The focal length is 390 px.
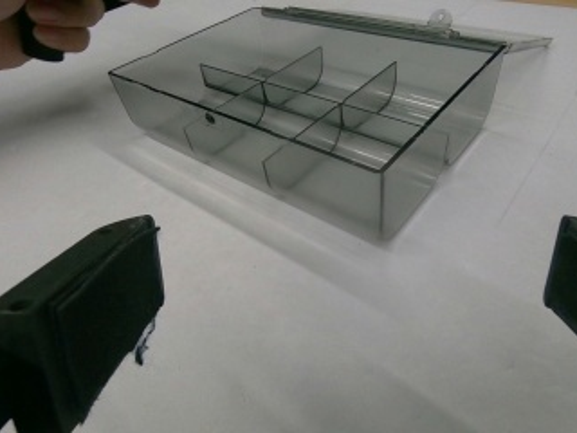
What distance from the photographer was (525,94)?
235 millimetres

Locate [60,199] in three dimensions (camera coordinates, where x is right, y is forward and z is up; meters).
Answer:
(-0.125, 0.226, 0.009)

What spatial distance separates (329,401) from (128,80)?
19.0cm

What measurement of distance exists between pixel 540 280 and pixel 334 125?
12.2cm

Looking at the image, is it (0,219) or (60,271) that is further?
(0,219)

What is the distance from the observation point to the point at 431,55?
0.219 m

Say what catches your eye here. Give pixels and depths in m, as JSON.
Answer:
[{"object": "box", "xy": [300, 100], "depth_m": 0.228}]

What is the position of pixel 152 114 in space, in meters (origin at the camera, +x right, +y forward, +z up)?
(-0.075, 0.224, 0.057)

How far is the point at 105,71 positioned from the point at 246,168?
23.8cm

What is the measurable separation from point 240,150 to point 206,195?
0.037 metres

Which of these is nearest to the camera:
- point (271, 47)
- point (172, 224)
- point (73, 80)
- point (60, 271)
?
point (60, 271)

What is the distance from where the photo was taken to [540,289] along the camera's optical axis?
0.138m

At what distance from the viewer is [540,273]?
14.3cm

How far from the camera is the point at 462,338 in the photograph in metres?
0.130

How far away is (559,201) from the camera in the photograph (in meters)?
0.167

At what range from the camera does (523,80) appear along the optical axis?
24.7 cm

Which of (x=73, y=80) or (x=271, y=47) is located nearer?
(x=271, y=47)

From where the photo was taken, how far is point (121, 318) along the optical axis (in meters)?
0.072
